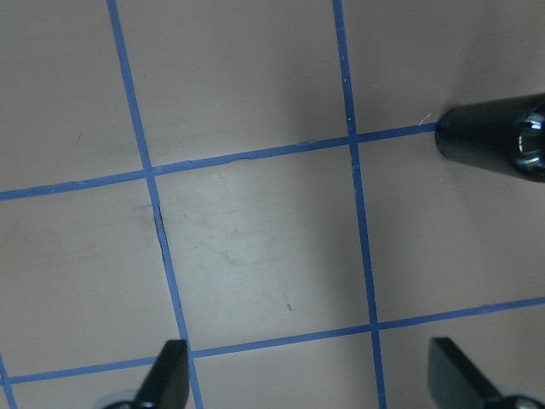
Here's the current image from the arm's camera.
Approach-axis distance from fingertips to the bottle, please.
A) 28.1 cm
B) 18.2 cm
B) 18.2 cm
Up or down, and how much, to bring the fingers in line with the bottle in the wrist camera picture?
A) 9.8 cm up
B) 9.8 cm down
A) 9.8 cm up
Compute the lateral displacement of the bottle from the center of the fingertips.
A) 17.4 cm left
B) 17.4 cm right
B) 17.4 cm right
